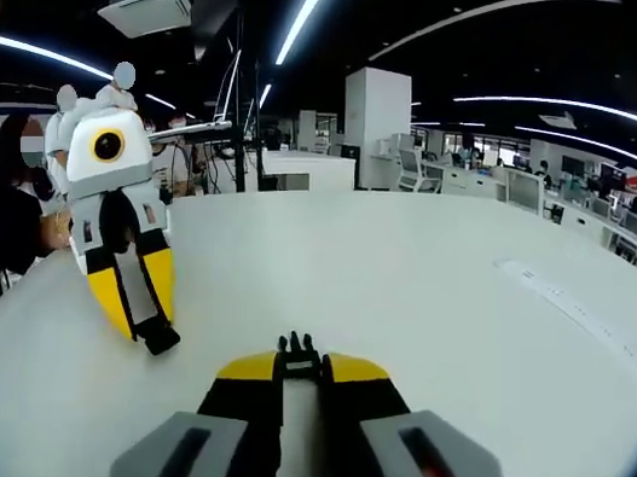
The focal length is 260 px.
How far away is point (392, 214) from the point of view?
45.1 cm

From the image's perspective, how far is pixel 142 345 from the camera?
122 millimetres

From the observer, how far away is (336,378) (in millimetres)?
86

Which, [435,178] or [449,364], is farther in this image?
[435,178]

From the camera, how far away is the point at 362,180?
14.912 feet

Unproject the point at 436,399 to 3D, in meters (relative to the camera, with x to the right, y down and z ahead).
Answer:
(0.062, 0.082, 0.102)

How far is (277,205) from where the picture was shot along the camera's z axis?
1.557 ft

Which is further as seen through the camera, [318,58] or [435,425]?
[318,58]

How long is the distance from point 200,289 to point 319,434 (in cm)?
15.0

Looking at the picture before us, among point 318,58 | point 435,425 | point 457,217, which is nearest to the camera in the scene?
point 435,425

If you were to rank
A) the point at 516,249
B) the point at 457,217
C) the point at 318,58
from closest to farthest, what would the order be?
the point at 516,249 < the point at 457,217 < the point at 318,58

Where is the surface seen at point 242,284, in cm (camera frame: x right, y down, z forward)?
(-6.4, 3.8, 20.5)

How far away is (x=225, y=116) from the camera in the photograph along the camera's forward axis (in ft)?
2.21

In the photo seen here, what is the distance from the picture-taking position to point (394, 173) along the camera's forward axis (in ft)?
12.79

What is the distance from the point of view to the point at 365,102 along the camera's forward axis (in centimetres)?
411.4

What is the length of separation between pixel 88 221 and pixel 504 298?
0.36 meters

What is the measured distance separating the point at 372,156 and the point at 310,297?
460.2cm

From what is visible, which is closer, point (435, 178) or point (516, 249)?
point (516, 249)

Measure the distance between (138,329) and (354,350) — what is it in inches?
5.26

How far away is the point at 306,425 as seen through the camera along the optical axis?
0.09 meters

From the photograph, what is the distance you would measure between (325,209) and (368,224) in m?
0.10

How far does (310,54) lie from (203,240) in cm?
485.0

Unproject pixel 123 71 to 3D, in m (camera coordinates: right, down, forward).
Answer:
(-1.307, -1.163, 1.071)
